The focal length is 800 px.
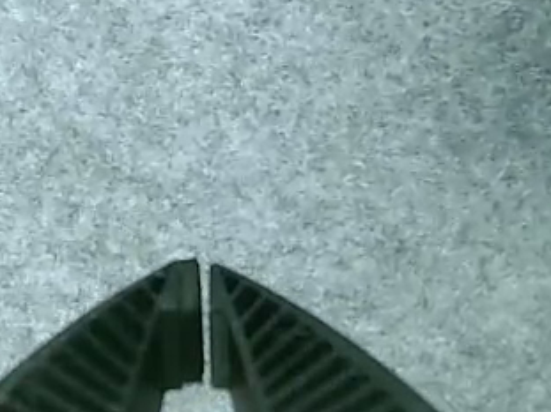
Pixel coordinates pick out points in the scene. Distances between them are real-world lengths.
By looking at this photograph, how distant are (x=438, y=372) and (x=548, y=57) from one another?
91 millimetres

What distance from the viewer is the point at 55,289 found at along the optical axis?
0.799 feet

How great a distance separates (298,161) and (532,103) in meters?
0.063

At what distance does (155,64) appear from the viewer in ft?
0.728

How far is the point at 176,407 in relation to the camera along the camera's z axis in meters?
0.246

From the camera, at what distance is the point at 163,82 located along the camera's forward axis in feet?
0.731

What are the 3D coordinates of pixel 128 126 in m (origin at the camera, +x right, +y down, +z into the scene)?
(-0.042, -0.023, 0.228)

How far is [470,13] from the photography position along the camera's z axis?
205 mm

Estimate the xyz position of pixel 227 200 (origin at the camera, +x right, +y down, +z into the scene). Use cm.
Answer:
(-1.4, -0.2, 22.7)

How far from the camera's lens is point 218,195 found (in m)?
0.228

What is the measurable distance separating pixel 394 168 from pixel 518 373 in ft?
0.215

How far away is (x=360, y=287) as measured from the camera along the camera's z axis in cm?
22.7

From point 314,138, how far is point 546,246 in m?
0.067

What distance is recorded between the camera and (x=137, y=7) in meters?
0.219

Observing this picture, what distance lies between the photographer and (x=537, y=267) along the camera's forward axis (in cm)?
21.7

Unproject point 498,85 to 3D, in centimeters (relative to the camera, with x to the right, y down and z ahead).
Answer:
(5.8, -3.1, 20.8)

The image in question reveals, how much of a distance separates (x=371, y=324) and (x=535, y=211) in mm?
55

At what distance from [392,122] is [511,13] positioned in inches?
1.60
